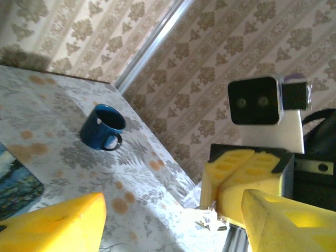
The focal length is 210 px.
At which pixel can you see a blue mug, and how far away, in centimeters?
(102,126), 47.0 centimeters

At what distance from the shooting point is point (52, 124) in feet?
1.562

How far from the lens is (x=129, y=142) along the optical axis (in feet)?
2.107

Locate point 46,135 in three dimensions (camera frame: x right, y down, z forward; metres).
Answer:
(-0.270, 0.019, 0.442)

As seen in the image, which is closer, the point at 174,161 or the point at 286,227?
the point at 286,227

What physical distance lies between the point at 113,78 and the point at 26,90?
403 millimetres

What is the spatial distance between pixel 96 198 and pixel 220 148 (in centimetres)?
13.0

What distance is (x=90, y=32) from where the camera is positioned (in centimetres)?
62.2

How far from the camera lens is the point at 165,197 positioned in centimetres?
56.8

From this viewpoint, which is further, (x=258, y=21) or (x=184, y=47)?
(x=184, y=47)

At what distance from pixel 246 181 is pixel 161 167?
565 millimetres

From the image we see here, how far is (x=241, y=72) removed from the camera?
2.288 feet

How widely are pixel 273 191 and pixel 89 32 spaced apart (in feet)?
2.210

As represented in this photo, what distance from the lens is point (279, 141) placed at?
0.174 metres

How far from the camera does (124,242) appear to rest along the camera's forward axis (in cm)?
38.8

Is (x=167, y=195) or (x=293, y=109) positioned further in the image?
(x=167, y=195)

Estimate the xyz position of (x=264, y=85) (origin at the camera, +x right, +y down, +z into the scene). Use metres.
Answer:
(0.077, -0.034, 0.164)

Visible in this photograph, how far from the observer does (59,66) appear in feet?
2.092
